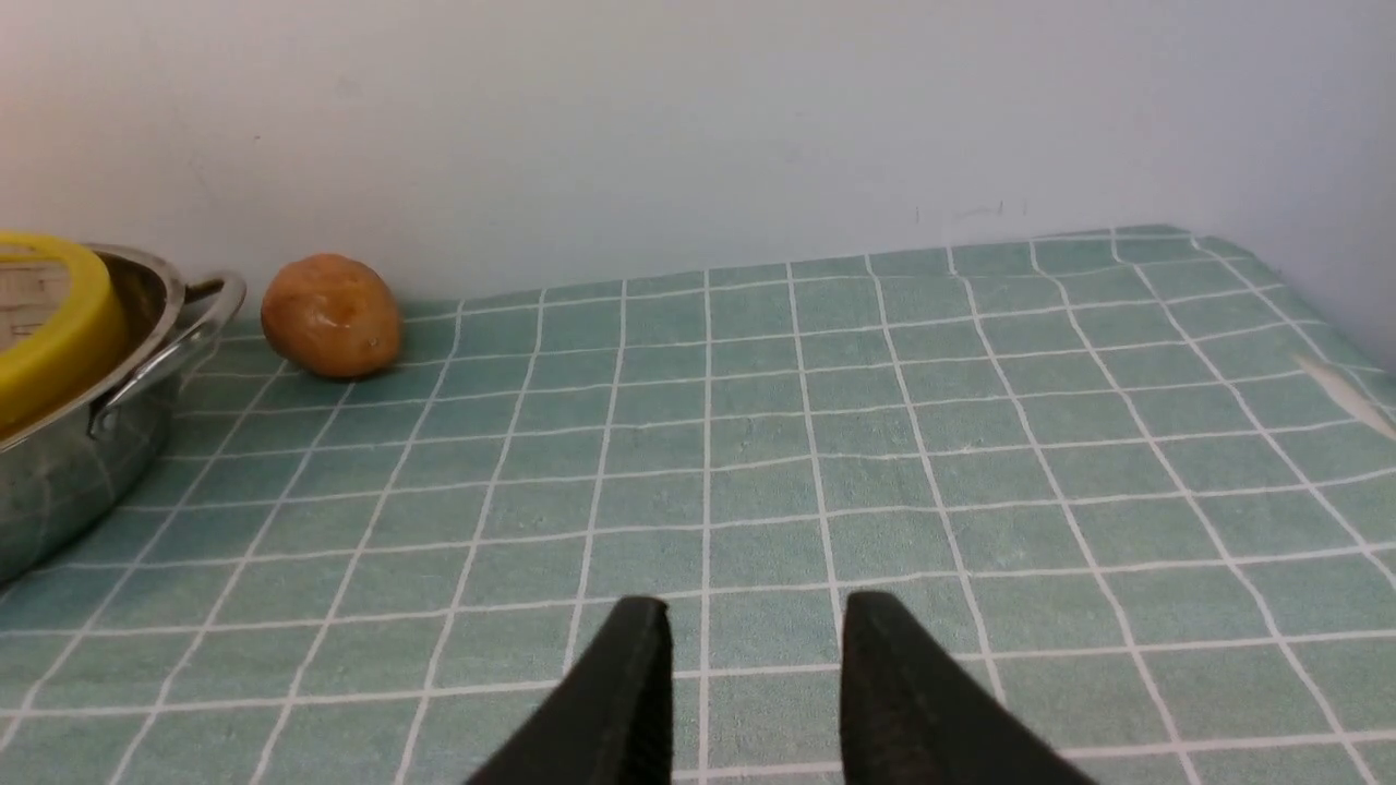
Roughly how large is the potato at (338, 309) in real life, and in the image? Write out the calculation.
True size ≈ 6.2 cm
Edge pixels: (312, 371), (359, 261)
Size in the image = √((359 − 312)² + (371 − 261)²) = 120 px
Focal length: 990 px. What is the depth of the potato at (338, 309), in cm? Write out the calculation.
Distance = focal length × true size ÷ size in the image = 990 × 6.2 ÷ 120 = 51.1 cm
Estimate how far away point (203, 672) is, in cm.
35.3
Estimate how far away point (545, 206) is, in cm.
56.1
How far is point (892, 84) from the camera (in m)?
0.52
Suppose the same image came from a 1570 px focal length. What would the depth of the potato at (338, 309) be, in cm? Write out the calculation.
Distance = focal length × true size ÷ size in the image = 1570 × 6.2 ÷ 120 = 81.1 cm
